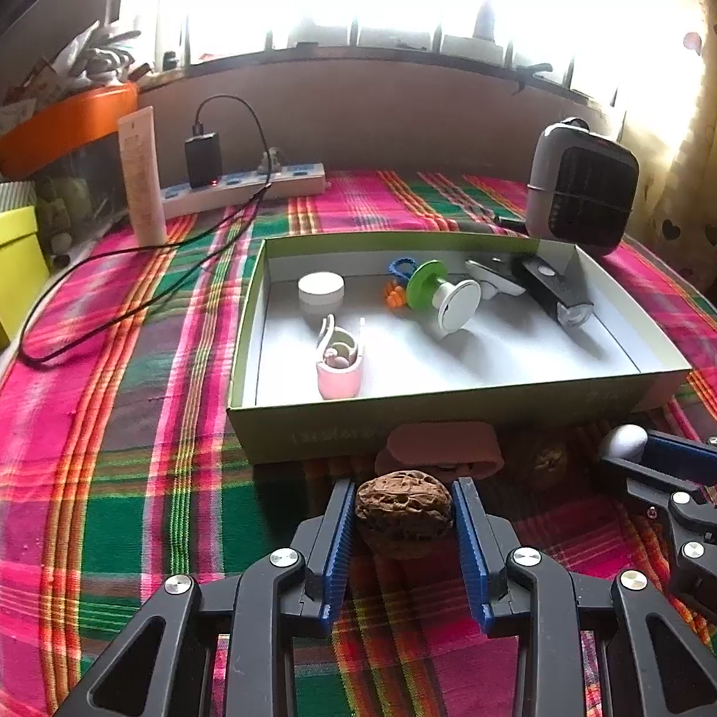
Considering the location of the wrinkled walnut at pixel <404, 514>, what displacement along the camera's left/right, up/down and forward/back would the pink case at pixel <442, 453> need to reach it? Measure in millimeters. left: 14mm; down: 13mm; back: 31mm
Can you confirm whether the wrinkled walnut is narrower than 10mm? no
